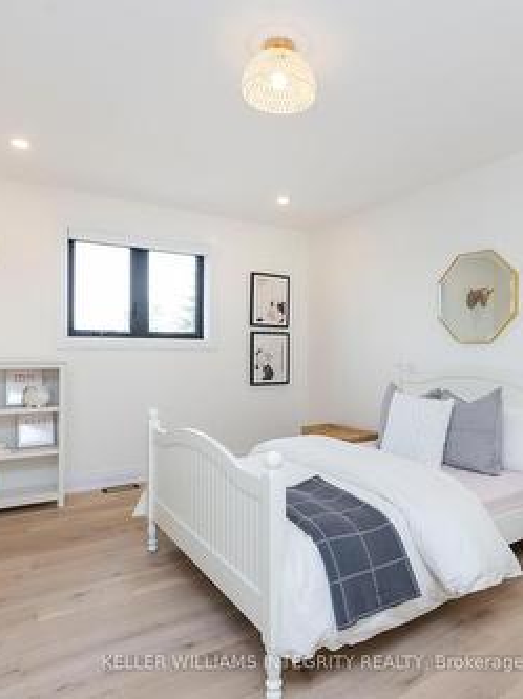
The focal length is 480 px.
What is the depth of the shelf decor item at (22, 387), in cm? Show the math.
Edges: (4, 386), (41, 386)
Actual size ≈ 27.5 cm
Apparent size = 41 − 4 = 37 px
Depth = focal length × actual size / apparent size = 480 × 27.5 / 37 = 356.8 cm
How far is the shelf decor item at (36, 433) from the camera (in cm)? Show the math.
Edges: (16, 431), (56, 431)
Actual size ≈ 30.1 cm
Apparent size = 56 − 16 = 40 px
Depth = focal length × actual size / apparent size = 480 × 30.1 / 40 = 361.2 cm
